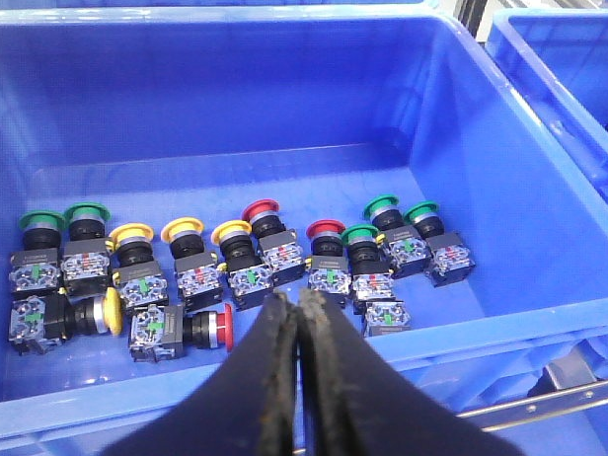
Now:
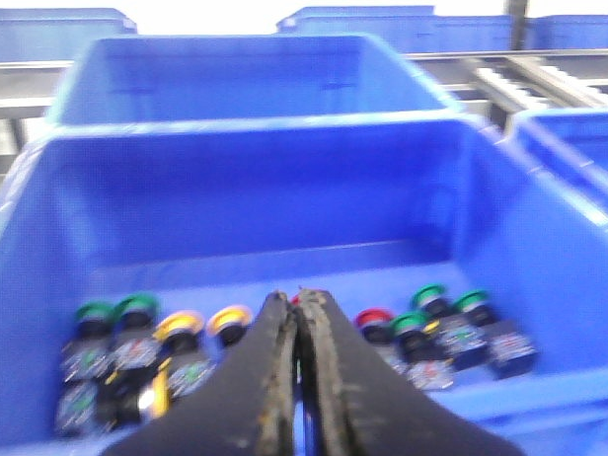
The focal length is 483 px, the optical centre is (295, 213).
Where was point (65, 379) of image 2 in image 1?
[16, 289]
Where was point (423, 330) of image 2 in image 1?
[373, 241]
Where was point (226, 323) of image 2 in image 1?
[180, 232]
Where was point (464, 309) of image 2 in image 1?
[413, 220]
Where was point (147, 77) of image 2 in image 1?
out of view
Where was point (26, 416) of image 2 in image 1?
out of view
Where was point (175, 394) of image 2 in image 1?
[128, 305]
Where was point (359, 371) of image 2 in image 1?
on the gripper
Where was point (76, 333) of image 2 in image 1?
[22, 241]
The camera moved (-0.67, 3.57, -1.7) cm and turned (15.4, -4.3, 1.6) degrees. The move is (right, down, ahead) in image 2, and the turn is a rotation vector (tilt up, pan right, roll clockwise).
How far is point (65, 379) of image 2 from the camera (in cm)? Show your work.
In image 1: (16, 289)
Lens distortion: small
Without the rotation = (16, 289) rotated by (-15.4, 4.3, -1.6) degrees = (46, 433)
Disparity in y = 433 − 379 = 54 px
Pixels from centre = 433 − 213 = 220 px
Depth = (focal length × move down − pixels from centre × move ahead) ÷ disparity = (483 × 3.57 − 220 × (-1.7)) ÷ 54 = (1724.31 − (-374)) ÷ 54 = 2098.31 ÷ 54 = 38.9 cm
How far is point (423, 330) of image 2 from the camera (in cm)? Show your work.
In image 1: (373, 241)
Lens distortion: small
Without the rotation = (373, 241) rotated by (-15.4, 4.3, -1.6) degrees = (419, 375)
Disparity in y = 375 − 330 = 45 px
Pixels from centre = 375 − 213 = 162 px
Depth = (focal length × move down − pixels from centre × move ahead) ÷ disparity = (483 × 3.57 − 162 × (-1.7)) ÷ 45 = (1724.31 − (-275.4)) ÷ 45 = 1999.71 ÷ 45 = 44.4 cm
